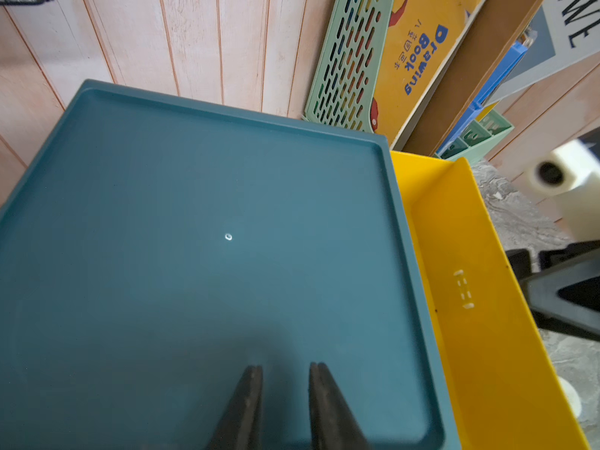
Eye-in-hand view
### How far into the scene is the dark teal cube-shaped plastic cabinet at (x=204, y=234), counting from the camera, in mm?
123 mm

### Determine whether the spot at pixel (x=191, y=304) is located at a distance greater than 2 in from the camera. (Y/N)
Y

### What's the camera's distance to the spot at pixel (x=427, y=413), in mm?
107 mm

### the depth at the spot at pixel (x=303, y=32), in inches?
16.4 in

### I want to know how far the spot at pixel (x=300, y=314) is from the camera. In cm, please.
11.4 cm

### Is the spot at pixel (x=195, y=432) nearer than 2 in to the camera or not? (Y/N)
N

